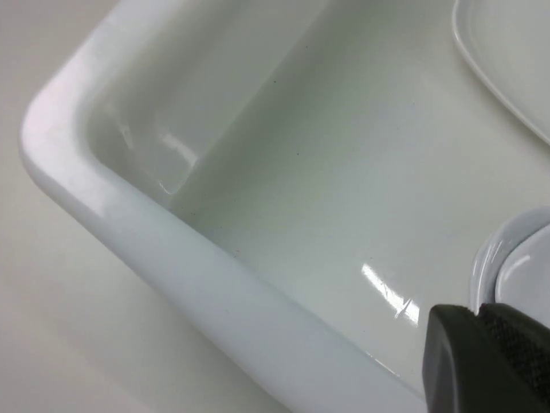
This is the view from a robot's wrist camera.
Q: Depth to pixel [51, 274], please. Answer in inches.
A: 12.1 inches
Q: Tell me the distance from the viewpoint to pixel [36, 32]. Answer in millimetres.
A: 349 millimetres
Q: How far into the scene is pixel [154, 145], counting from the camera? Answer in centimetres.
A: 30.4 centimetres
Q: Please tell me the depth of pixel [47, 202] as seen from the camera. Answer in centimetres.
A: 31.9 centimetres
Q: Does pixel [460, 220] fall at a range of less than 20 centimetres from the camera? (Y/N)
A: N
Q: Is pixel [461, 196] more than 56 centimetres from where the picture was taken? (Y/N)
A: N
